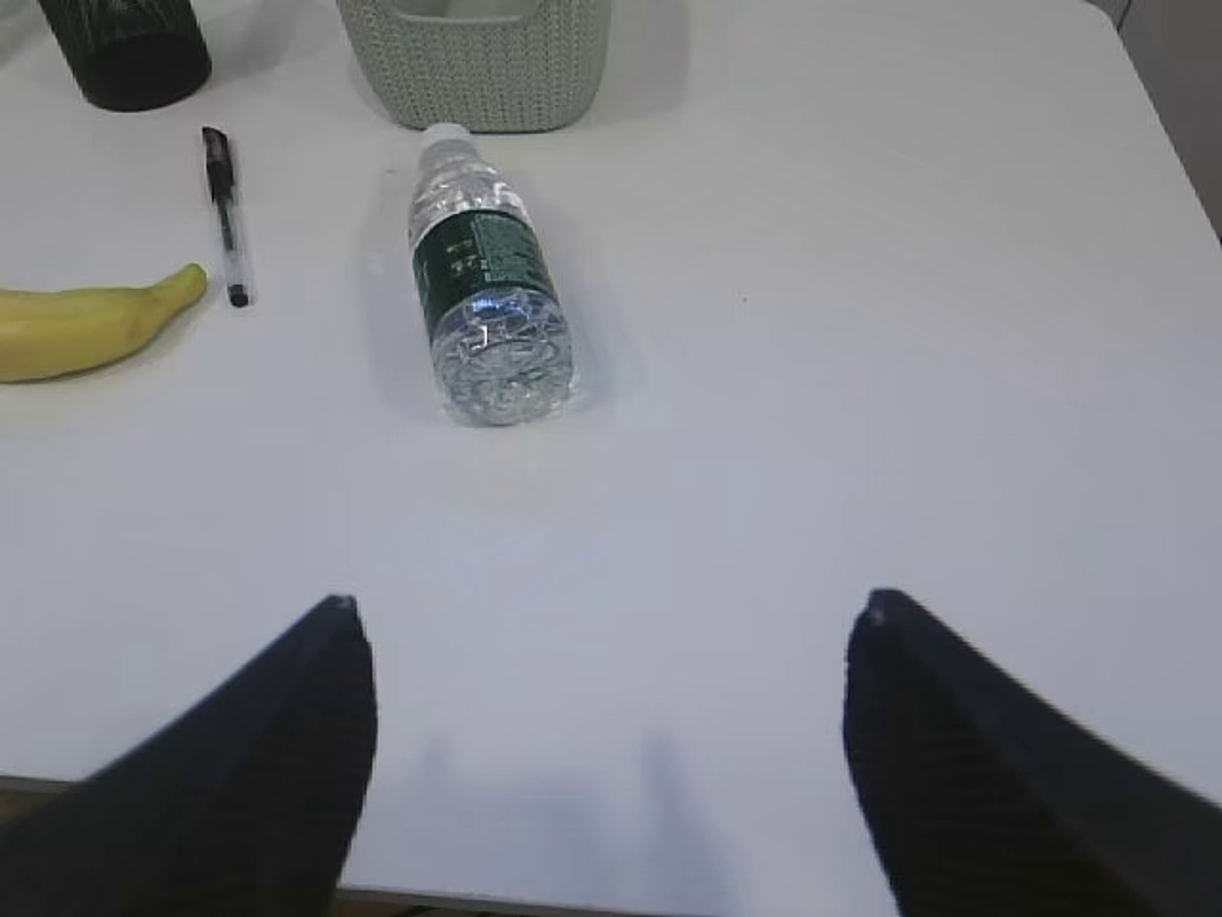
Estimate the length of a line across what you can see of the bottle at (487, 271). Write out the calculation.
True span ≈ 5.6 cm
Edges: (417, 286), (542, 260)
Span in pixels = √((542 - 417)² + (286 - 260)²) = 128 px
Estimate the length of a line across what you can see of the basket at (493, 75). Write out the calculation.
True span ≈ 13.5 cm
Edges: (361, 65), (602, 65)
Span in pixels = 602 - 361 = 241 px
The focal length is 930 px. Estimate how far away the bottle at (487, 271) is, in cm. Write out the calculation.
Distance from the camera = focal length × true span / span in pixels = 930 × 5.6 / 128 = 40.7 cm
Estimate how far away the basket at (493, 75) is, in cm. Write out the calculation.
Distance from the camera = focal length × true span / span in pixels = 930 × 13.5 / 241 = 52.1 cm
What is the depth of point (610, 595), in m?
0.364
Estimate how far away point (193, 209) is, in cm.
51.4
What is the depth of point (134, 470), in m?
0.403
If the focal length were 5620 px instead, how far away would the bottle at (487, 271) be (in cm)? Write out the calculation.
Distance from the camera = focal length × true span / span in pixels = 5620 × 5.6 / 128 = 245.9 cm
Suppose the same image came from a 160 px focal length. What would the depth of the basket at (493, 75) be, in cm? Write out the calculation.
Distance from the camera = focal length × true span / span in pixels = 160 × 13.5 / 241 = 9.0 cm
